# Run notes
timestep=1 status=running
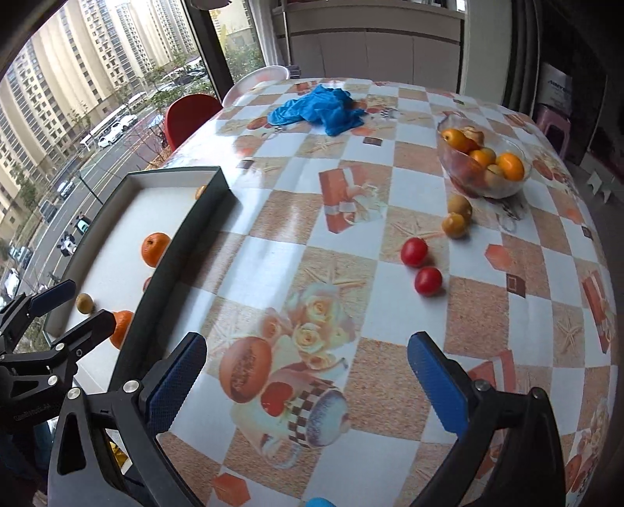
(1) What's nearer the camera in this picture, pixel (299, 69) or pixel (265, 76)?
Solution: pixel (265, 76)
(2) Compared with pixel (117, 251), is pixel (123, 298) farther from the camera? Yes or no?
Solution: no
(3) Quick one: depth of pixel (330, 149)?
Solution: 286 millimetres
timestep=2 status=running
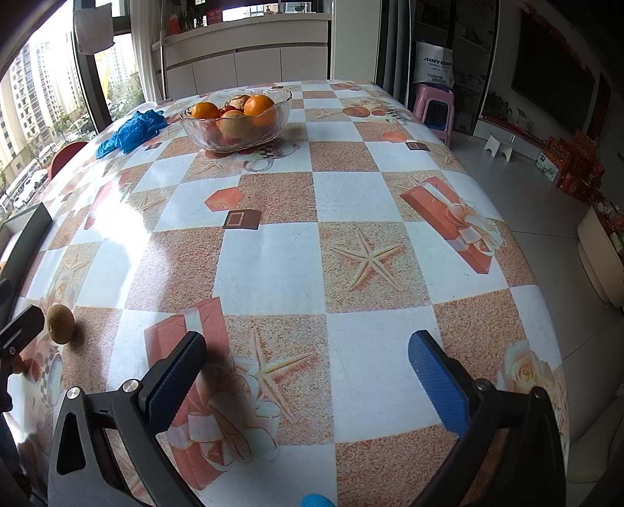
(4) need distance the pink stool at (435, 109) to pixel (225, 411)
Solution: 1790 millimetres
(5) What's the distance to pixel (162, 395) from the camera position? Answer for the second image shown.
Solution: 63 millimetres
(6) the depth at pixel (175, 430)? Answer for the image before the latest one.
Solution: 142 millimetres
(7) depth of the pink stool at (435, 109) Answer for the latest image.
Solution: 1173 millimetres
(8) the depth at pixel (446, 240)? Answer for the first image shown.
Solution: 192 millimetres
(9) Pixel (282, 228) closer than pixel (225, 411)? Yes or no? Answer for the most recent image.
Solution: no
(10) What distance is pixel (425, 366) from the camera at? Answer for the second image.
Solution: 87 millimetres
